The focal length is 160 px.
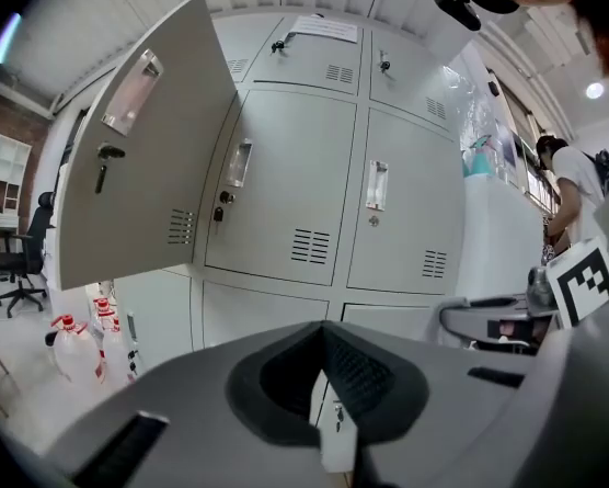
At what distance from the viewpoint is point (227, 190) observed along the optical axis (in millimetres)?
311

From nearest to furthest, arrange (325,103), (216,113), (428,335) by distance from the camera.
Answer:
(428,335) → (216,113) → (325,103)

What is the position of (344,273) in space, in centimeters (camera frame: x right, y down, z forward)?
(7.8, 5.8, 31.2)

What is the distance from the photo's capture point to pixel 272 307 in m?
0.311

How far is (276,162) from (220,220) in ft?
0.511

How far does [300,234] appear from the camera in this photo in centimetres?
31.2

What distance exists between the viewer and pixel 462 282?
31.5cm

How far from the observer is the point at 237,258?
1.022 ft

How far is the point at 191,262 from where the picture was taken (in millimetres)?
309

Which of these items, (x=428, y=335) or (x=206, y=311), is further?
(x=206, y=311)

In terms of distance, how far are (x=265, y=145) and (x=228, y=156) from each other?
3.20 inches

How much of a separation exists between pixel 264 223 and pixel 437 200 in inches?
15.57

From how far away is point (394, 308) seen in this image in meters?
0.302

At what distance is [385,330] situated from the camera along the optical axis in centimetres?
29.7

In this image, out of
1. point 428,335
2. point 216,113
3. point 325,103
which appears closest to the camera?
point 428,335

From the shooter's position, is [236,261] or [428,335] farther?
[236,261]

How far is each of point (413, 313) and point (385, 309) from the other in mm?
82

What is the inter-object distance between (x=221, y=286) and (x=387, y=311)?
0.337 meters

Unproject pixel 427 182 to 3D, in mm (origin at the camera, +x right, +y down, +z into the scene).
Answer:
(286, -146, 312)

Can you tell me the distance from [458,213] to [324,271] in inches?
14.67

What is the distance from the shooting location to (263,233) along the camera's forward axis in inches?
12.27

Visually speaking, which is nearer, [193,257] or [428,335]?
[428,335]

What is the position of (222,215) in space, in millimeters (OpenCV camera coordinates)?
(-151, -52, 290)
